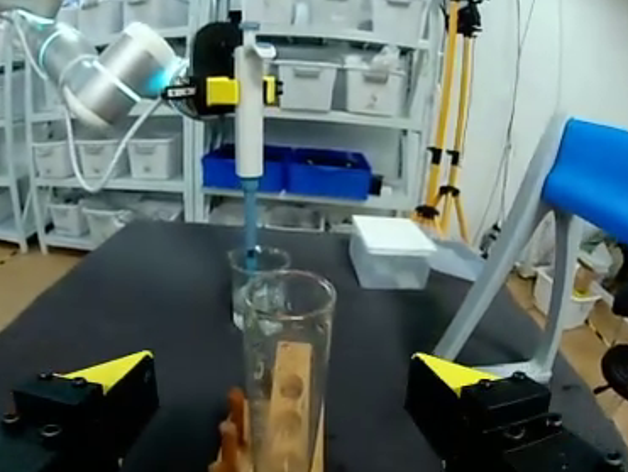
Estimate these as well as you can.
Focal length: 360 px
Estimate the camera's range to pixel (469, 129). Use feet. I'd say 7.2 ft.
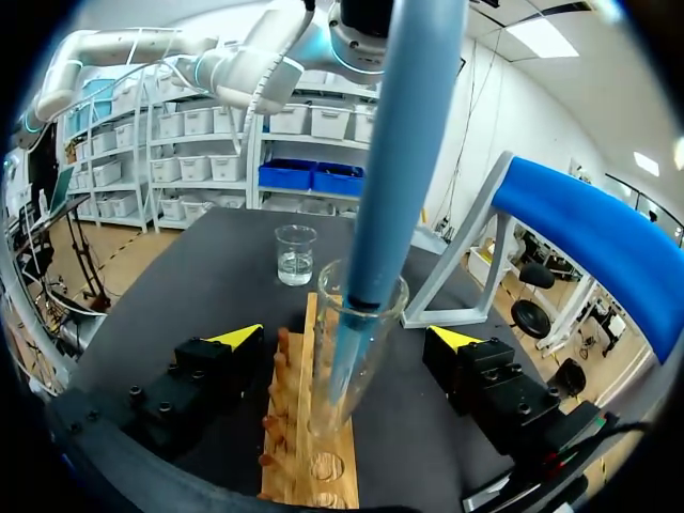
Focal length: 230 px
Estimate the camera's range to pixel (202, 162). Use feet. I'd say 5.0 ft.
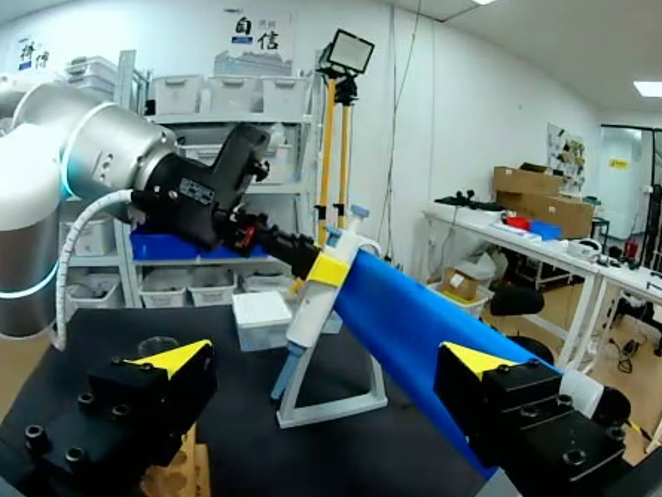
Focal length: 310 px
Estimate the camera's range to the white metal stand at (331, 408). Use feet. I'd say 1.4 ft.
